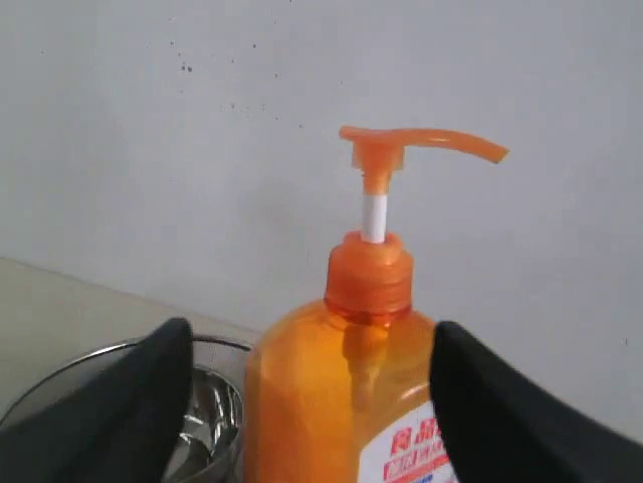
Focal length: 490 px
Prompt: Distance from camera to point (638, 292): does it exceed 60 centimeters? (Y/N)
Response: N.

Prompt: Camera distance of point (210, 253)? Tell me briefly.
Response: It's roughly 63.2 centimeters from the lens.

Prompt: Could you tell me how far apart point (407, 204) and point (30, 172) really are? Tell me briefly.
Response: About 55.5 centimeters apart.

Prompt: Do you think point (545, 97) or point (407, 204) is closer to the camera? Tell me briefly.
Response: point (545, 97)

